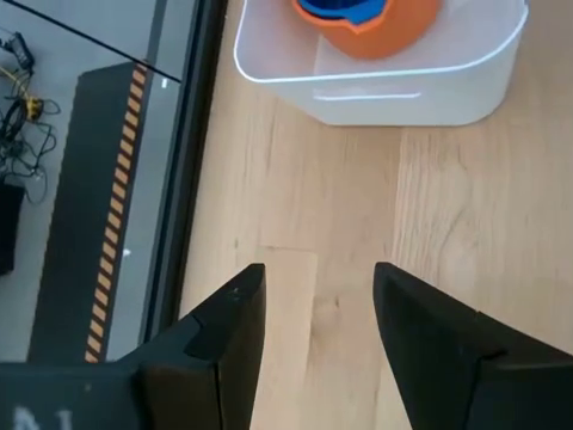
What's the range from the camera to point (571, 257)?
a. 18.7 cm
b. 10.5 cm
a
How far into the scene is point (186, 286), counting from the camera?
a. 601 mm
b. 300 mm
b
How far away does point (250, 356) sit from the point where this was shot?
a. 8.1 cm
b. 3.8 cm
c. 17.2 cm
a
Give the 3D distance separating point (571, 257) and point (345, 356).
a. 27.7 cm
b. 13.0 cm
b
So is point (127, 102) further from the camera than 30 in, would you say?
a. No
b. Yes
b
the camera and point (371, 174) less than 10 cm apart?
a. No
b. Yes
a
